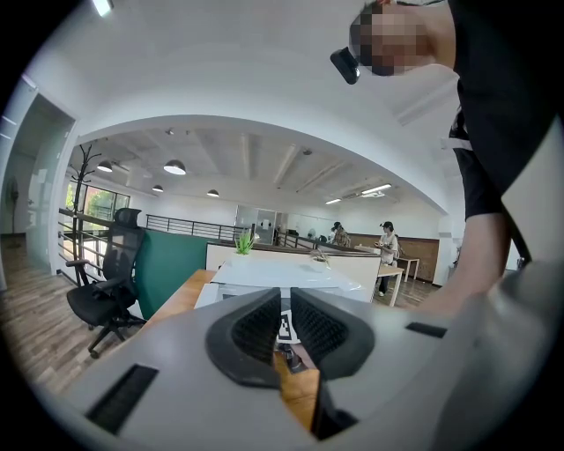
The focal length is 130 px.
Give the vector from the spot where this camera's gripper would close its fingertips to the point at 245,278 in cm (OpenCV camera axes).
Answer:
(-10.9, 9.1, 22.9)

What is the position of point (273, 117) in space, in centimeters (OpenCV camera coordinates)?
(-8.9, -107.0, 109.9)

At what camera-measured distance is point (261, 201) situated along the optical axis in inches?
223.08

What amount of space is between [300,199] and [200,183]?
447.8 centimetres

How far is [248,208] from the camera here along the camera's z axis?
552.8 centimetres

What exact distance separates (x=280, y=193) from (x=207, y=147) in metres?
3.401

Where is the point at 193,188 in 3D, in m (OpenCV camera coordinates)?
(-3.847, -1.582, 5.002)

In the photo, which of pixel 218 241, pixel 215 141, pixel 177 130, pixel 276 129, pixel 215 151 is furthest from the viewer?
pixel 215 151

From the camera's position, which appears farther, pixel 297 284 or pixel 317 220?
pixel 317 220

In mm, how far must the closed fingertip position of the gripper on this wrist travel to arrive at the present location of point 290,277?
309

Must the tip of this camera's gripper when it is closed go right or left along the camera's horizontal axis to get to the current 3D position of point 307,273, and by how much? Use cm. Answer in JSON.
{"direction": "right", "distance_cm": 8.1}

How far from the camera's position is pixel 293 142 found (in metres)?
1.331

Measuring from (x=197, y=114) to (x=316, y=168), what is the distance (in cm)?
404.8

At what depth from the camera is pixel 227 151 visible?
3.794m

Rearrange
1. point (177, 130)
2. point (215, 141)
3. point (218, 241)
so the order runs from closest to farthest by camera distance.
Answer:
point (218, 241)
point (177, 130)
point (215, 141)

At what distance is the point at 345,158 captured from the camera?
4.763ft

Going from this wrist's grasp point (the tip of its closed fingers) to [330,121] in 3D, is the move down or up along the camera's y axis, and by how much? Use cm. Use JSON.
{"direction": "up", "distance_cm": 126.6}

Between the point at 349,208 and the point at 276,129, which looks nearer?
the point at 276,129

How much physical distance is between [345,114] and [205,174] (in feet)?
18.669

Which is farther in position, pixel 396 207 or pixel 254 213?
pixel 254 213

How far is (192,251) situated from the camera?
0.934 metres

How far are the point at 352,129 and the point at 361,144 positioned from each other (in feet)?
0.740

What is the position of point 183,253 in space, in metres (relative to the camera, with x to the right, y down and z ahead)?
(-0.796, 0.224, 0.915)

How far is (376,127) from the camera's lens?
1.461 metres

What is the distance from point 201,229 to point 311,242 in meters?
4.963

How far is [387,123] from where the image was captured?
5.018ft

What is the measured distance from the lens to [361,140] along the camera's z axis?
1.360m
